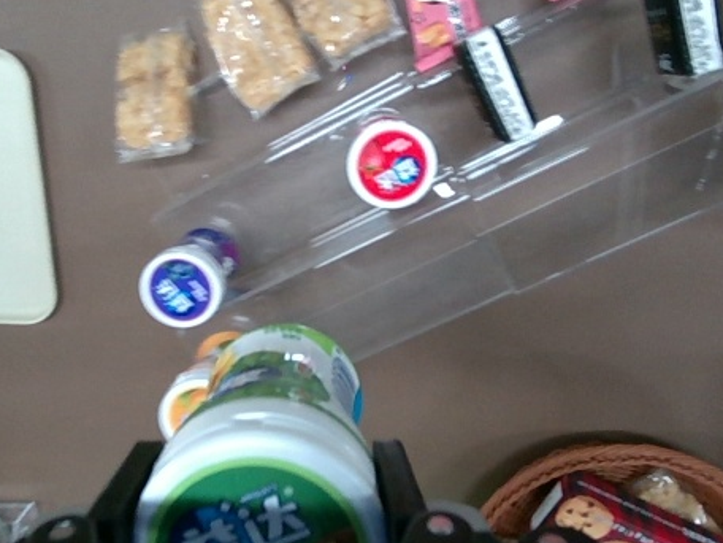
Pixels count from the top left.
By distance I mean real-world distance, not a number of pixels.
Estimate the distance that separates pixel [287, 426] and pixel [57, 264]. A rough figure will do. 0.54 m.
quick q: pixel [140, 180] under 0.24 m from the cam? No.
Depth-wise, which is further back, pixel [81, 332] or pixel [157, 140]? Pixel [81, 332].
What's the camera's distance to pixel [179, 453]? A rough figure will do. 0.13 m.
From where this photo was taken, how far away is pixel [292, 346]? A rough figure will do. 0.20 m.
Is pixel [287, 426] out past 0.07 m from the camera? Yes.
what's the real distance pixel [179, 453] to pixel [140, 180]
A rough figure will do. 0.48 m.
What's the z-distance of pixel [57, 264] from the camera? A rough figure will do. 0.58 m.
